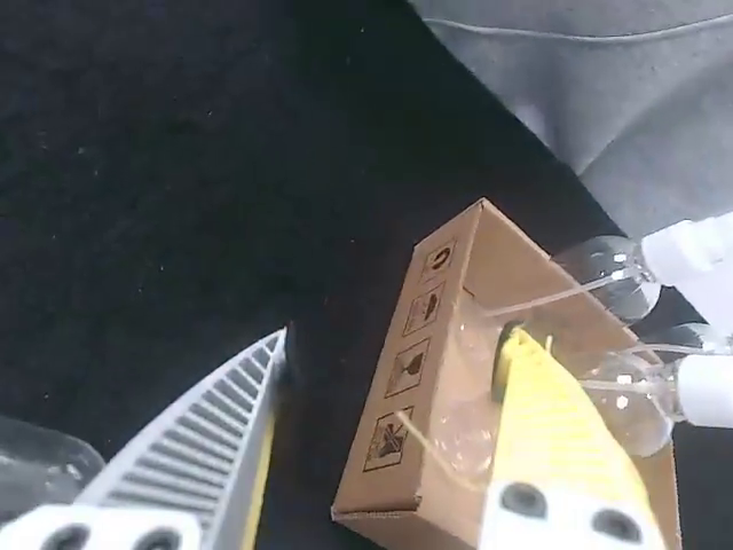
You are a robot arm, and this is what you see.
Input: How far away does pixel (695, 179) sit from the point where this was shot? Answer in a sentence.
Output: Pixel (695, 179) sits about 42.6 cm away.
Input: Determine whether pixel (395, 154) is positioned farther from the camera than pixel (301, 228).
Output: Yes.
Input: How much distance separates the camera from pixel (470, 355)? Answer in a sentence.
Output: Pixel (470, 355) sits about 27.8 cm away.
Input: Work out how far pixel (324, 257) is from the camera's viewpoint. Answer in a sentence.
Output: The camera is 24.9 cm from pixel (324, 257).
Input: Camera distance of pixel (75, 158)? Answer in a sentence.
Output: It's 19.9 cm away.
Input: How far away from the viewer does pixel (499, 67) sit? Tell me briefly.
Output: 39.4 cm.
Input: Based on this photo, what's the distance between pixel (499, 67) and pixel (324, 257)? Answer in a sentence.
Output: The distance is about 24.0 cm.
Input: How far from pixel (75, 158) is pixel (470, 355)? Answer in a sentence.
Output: They're about 20.6 cm apart.
